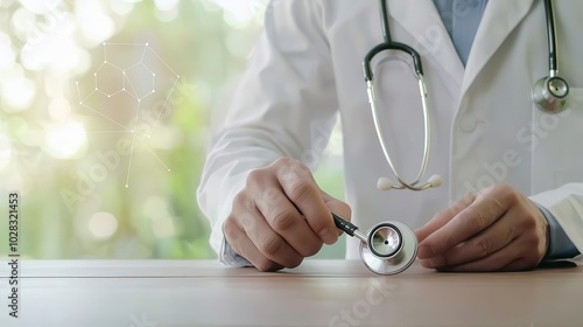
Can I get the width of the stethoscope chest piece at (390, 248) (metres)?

0.047 m

